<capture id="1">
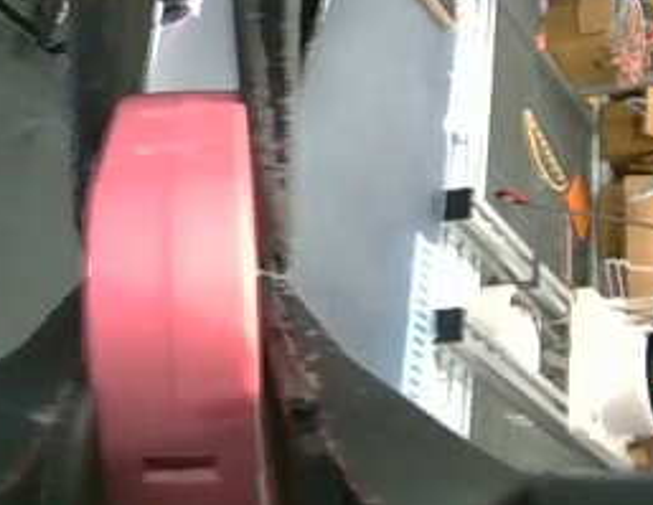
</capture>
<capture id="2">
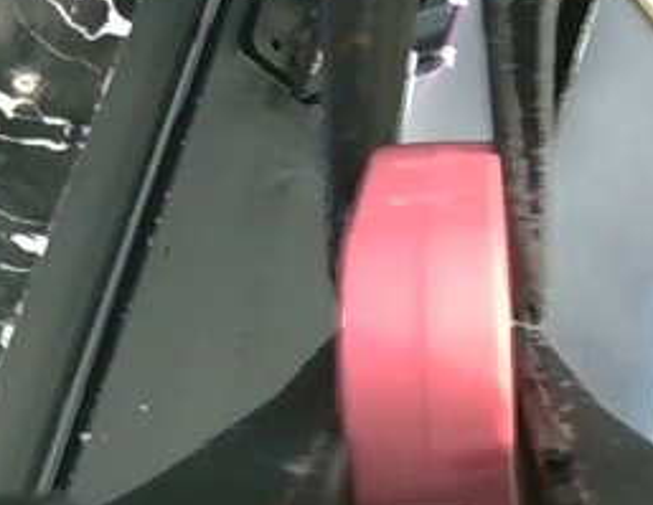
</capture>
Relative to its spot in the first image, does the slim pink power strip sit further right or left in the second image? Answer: Right
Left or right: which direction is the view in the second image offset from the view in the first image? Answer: Left
